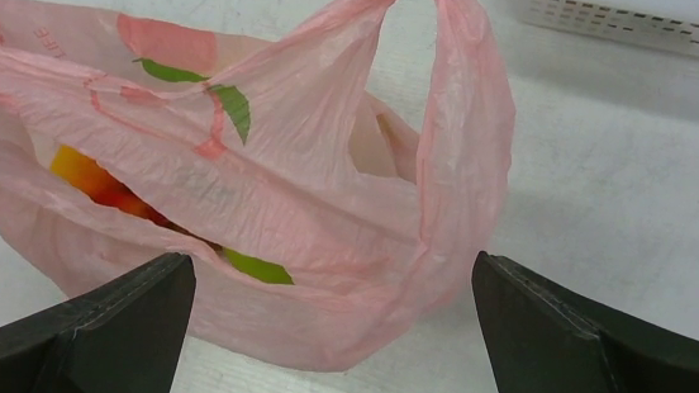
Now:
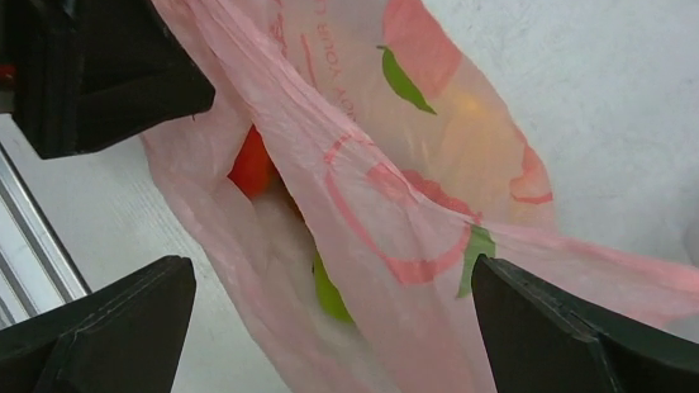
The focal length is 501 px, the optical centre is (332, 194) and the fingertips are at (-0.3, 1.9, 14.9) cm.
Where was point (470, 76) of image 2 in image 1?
[234, 41]
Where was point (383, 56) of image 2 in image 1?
[142, 65]
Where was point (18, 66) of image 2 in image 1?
out of view
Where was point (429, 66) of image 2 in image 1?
[189, 52]
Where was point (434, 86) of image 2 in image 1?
[205, 62]
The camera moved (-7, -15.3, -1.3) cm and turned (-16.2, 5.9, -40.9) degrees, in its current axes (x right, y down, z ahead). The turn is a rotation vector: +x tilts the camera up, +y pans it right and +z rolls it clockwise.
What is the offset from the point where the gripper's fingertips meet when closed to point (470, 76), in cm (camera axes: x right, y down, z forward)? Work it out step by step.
Match in image 1: (234, 41)
Lens distortion: small
Corrected for the turn = (234, 41) rotated by (16.2, -5.9, 40.9) degrees = (365, -178)
Disparity in y = -178 - 76 = -254 px
Pixels from centre = -178 - 194 = -372 px
Depth = (focal length * move down - pixels from centre * move ahead) / disparity = (501 * (-15.3) - (-372) * (-1.3)) / (-254) = (-7665.3 - 483.6) / (-254) = -8148.9 / (-254) = 32.1 cm
Right of the camera = (x - centre x) * depth / focal length = (470 - 332) * 32.1 / 501 = 8.8 cm
Down from the camera = (y - centre y) * depth / focal length = (76 - 194) * 32.1 / 501 = -7.6 cm
From the fingertips = (right, down, depth) - fingertips = (8.8, -7.6, 32.1) - (-0.3, 1.9, 14.9) = (9.1, -9.5, 17.2) cm
Between the fingers? no
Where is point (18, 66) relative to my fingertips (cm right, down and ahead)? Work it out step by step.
Match in image 1: out of view, so can't triangulate
Depth: about 16.8 cm
Right of the camera: about -10.7 cm
Down from the camera: about -4.4 cm
From the fingertips = (right, down, depth) - fingertips = (-10.7, -4.4, 16.8) - (-0.3, 1.9, 14.9) = (-10.4, -6.3, 1.9) cm
Between the fingers? no
